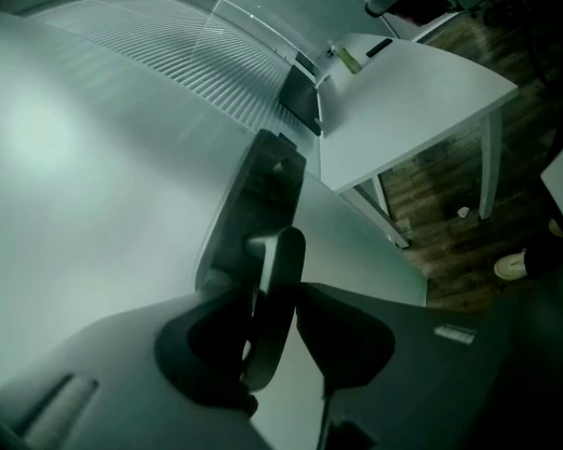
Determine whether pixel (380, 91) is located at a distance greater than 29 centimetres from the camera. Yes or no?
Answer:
Yes.
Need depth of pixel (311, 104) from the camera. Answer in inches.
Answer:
About 27.1 inches.
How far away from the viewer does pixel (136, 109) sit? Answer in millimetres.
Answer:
That's 212 millimetres.
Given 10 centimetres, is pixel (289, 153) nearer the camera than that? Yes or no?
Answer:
No.
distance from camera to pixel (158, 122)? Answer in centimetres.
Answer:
About 24.0 centimetres from the camera.
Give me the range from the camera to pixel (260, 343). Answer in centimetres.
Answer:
Somewhere near 8.5 centimetres.
